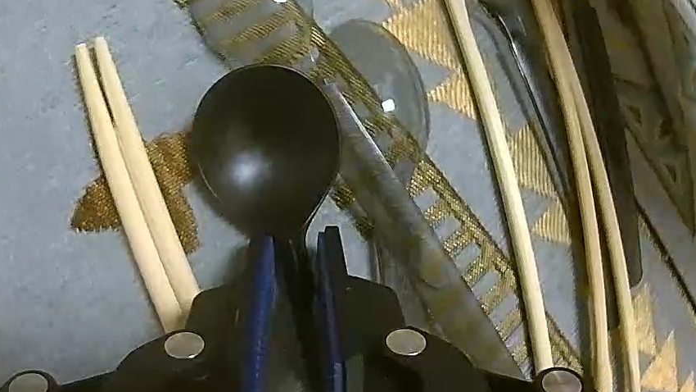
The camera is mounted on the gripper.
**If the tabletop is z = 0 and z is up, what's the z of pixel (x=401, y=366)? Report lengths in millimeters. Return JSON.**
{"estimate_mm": 59}

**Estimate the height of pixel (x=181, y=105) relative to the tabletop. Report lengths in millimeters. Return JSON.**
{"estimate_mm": 0}

